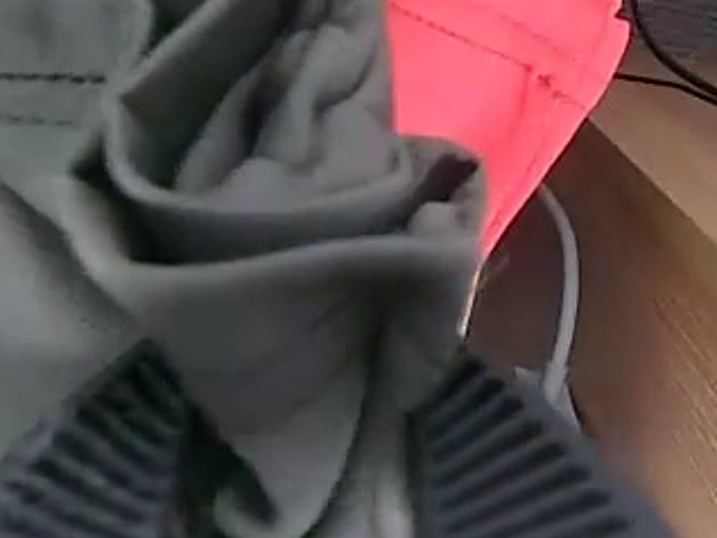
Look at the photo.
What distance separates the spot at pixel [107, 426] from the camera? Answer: Its depth is about 105 mm.
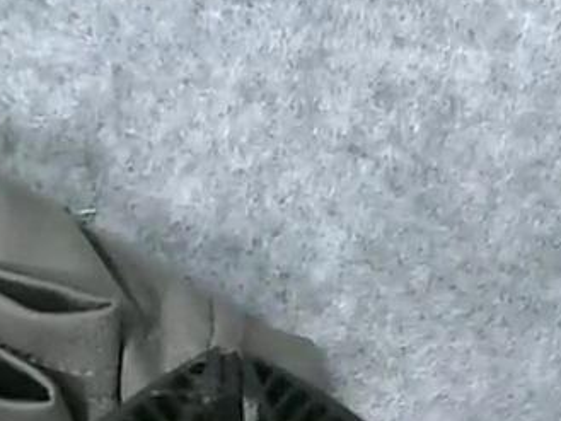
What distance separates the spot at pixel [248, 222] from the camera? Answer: Its depth is about 154 mm.
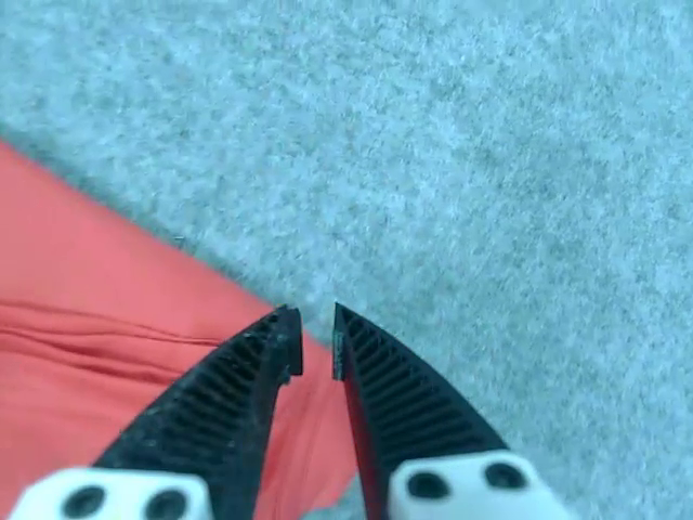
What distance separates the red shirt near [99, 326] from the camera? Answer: Its depth is about 174 mm.
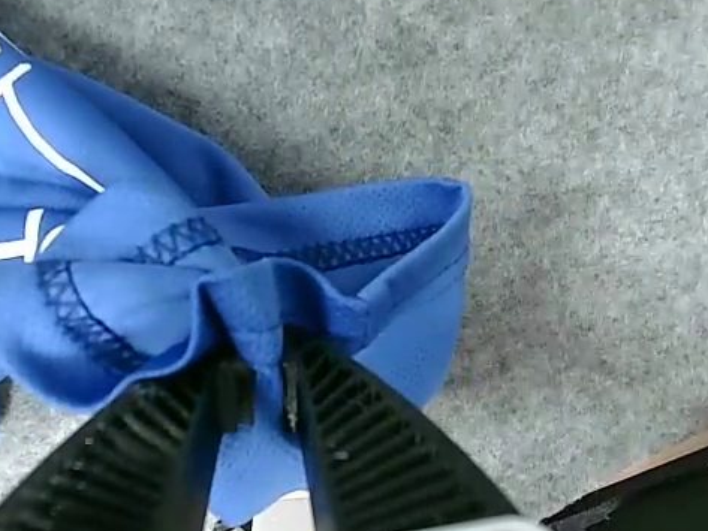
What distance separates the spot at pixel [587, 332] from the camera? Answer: Its depth is about 232 mm.
